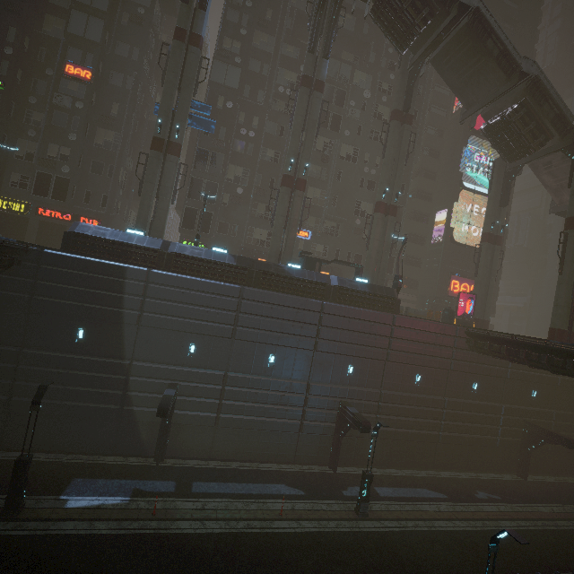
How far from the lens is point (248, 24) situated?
29.3 metres

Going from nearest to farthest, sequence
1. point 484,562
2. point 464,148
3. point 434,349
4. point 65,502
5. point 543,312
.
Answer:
1. point 65,502
2. point 484,562
3. point 434,349
4. point 464,148
5. point 543,312

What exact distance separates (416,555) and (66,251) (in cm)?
2583

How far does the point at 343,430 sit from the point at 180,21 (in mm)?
33757

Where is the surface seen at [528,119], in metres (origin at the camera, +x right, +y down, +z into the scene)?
(20.55, -14.22, 24.41)

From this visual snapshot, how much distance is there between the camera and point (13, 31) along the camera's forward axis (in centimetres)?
2494

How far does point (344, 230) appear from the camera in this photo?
33531 millimetres

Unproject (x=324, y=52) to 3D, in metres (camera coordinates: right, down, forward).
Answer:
(3.27, -20.63, 25.25)

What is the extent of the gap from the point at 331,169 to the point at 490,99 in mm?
15015

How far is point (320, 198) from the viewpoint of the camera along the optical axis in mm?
32906

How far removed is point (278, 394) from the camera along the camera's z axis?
801 inches

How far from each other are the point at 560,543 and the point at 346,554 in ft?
47.7

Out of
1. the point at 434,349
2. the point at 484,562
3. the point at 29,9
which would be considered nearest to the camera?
the point at 484,562

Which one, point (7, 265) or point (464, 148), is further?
point (464, 148)

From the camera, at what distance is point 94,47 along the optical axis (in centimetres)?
2623

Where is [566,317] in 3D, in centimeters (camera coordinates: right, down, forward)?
(2189, 242, 2248)

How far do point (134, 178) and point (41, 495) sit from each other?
1096 inches

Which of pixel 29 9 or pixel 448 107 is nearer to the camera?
pixel 29 9

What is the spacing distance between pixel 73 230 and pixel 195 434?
50.1ft

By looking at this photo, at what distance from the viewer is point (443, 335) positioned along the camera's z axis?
77.4 ft

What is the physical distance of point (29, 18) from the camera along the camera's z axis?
2539cm

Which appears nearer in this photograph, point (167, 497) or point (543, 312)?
point (167, 497)

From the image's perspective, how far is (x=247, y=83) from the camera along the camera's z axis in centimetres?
3083
